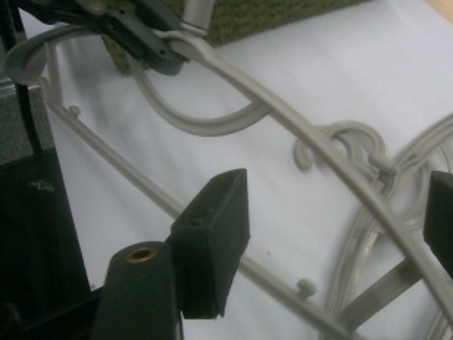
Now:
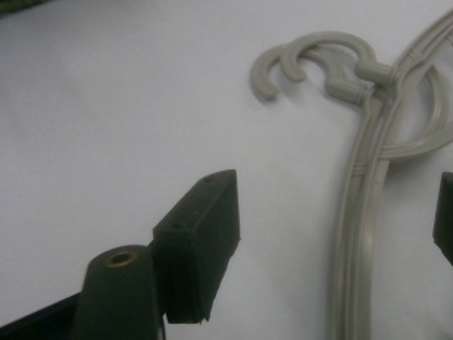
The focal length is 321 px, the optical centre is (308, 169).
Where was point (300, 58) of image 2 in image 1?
[333, 138]
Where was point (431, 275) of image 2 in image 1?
[393, 314]
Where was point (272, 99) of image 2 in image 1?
[307, 168]
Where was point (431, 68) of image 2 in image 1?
[425, 162]
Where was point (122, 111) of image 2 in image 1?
[205, 162]
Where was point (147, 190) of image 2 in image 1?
hidden
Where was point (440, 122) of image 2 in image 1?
[423, 205]
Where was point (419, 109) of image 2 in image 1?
[410, 192]
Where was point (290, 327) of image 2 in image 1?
[297, 330]
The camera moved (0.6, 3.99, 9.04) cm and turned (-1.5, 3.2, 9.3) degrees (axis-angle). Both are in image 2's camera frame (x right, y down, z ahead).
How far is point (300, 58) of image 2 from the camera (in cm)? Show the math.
Match in image 1: (333, 138)
Lens distortion: small
With the camera's turn undone = (333, 138) rotated by (1.5, -3.2, -9.3) degrees = (309, 127)
Disparity in y = 127 − 58 = 69 px
Pixels from centre = 127 − 169 = -42 px
Depth = (focal length × move down − pixels from centre × move ahead) ÷ disparity = (321 × 3.99 − (-42) × 9.04) ÷ 69 = (1280.79 − (-379.68)) ÷ 69 = 1660.47 ÷ 69 = 24.1 cm
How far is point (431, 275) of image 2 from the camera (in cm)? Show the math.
Match in image 1: (393, 314)
Lens distortion: small
With the camera's turn undone = (393, 314) rotated by (1.5, -3.2, -9.3) degrees = (394, 288)
Disparity in x = 394 − 431 = -37 px
Pixels from centre = 394 − 308 = 86 px
Depth = (focal length × move right − pixels from centre × move ahead) ÷ disparity = (321 × 0.6 − 86 × 9.04) ÷ (-37) = (192.6 − 777.44) ÷ (-37) = -584.84 ÷ (-37) = 15.8 cm
